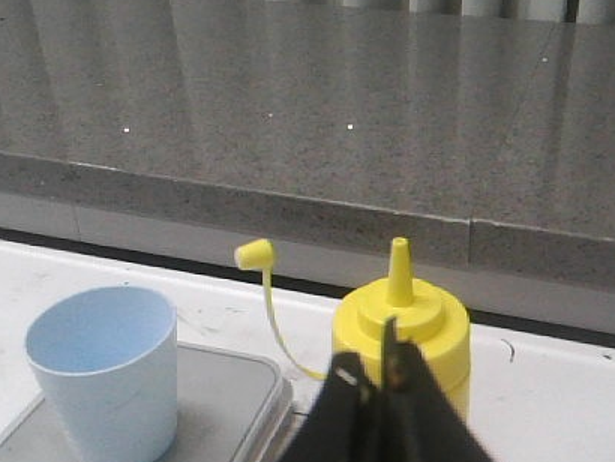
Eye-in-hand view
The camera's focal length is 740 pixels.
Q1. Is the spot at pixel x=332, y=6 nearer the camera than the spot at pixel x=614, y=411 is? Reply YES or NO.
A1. NO

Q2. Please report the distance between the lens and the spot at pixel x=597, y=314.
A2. 552 millimetres

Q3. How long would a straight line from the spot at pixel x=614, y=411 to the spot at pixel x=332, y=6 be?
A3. 846 millimetres

